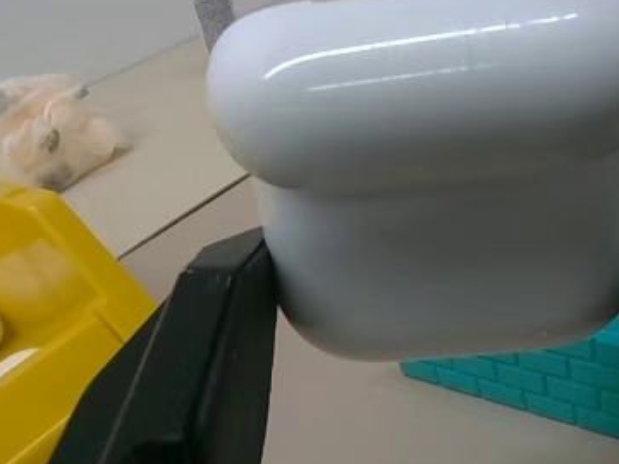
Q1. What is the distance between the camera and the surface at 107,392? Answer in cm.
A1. Roughly 6.8 centimetres.

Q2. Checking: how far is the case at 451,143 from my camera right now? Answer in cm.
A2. Roughly 6.9 centimetres.

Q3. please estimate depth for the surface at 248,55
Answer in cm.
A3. Roughly 7.1 centimetres.

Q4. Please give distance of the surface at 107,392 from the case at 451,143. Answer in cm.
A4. Roughly 4.2 centimetres.

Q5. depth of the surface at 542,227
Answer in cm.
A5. Roughly 8.0 centimetres.

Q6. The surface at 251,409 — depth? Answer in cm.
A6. Roughly 8.2 centimetres.

